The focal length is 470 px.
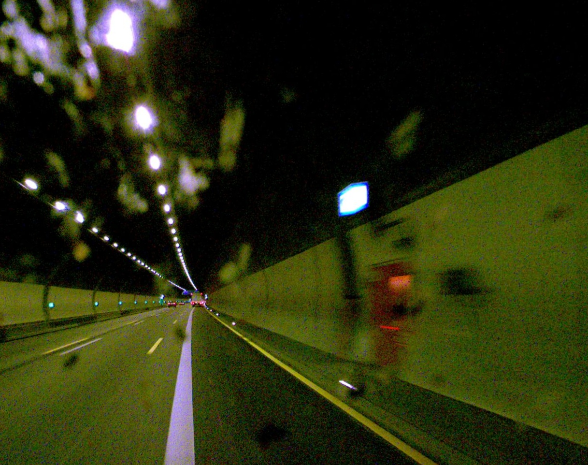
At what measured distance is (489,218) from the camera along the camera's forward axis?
682 centimetres

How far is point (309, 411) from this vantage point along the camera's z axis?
20.7 feet

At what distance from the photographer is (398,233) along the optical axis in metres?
9.29

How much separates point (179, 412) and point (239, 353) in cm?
683

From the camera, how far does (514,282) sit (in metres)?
6.38

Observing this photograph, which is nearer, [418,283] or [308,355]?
[418,283]

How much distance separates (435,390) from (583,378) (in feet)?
8.18

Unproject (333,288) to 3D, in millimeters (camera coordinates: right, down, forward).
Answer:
(939, 1524, 13266)

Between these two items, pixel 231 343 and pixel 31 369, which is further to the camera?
pixel 231 343

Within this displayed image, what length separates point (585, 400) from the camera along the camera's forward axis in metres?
5.02

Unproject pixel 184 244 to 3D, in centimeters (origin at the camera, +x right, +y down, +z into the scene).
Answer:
(-1151, 112, 4760)

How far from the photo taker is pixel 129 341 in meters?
17.1

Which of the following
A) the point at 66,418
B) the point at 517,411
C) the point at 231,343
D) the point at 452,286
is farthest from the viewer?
the point at 231,343

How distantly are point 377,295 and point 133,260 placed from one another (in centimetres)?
5628

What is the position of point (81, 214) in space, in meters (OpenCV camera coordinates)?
(-14.75, -1.36, 30.47)

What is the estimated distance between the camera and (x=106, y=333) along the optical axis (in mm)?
21063

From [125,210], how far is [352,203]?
2663 centimetres

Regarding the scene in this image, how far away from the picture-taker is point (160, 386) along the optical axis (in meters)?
7.84

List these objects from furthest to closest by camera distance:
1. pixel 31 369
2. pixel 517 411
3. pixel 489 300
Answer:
pixel 31 369 > pixel 489 300 > pixel 517 411

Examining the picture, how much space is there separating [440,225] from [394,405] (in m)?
2.89

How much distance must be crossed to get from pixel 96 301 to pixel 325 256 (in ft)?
171

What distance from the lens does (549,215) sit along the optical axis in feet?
19.3
